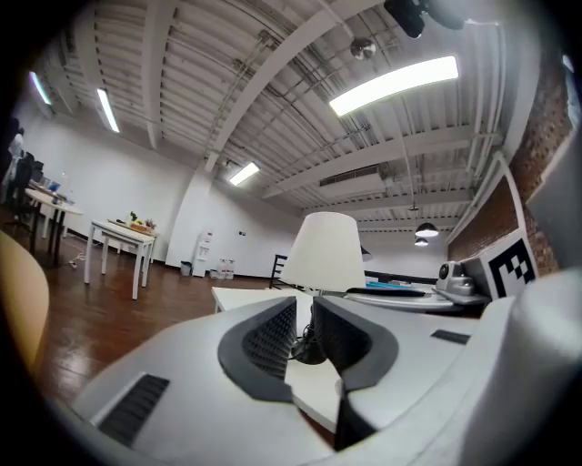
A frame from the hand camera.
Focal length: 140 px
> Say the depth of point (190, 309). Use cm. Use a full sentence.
Relative to the camera, point (190, 309) sits at a depth of 129 centimeters.
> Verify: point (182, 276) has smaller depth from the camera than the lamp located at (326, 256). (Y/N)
N
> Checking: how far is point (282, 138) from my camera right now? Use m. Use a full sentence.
Relative to the camera, point (282, 138) sits at a depth of 2.15 meters.
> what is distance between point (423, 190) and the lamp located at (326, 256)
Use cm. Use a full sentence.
The distance of point (423, 190) from the lamp located at (326, 256) is about 376 centimeters.
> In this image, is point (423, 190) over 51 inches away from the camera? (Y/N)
Y
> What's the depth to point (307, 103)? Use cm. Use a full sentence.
From where the picture was taken, point (307, 103) is about 144 centimeters away.
